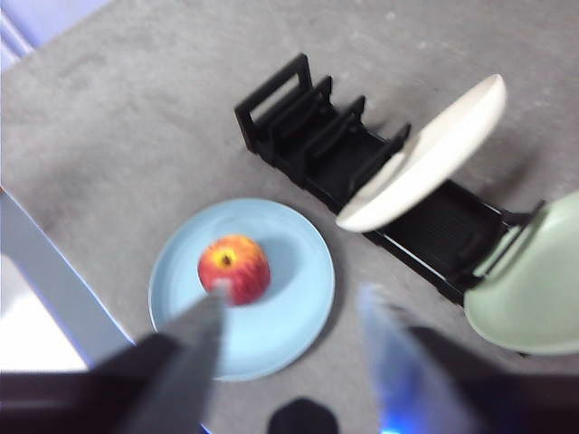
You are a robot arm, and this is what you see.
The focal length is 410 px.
- Distance from camera: which is greater, pixel column 400, row 279 or pixel column 332, row 31?
- pixel column 332, row 31
- Distance from camera: which is greater, pixel column 480, row 24 or pixel column 321, row 334?
- pixel column 480, row 24
- Distance from camera: which is greater, pixel column 469, row 411 or pixel column 107, row 301?
- pixel column 107, row 301
- What depth would a depth sensor at the camera report for pixel column 105, row 149?
- 571 mm
- Quick check: how far is pixel column 400, row 279 from pixel column 105, row 149?
- 431 mm
- what is distance between pixel column 469, row 411 and pixel column 321, row 334
- 372 mm
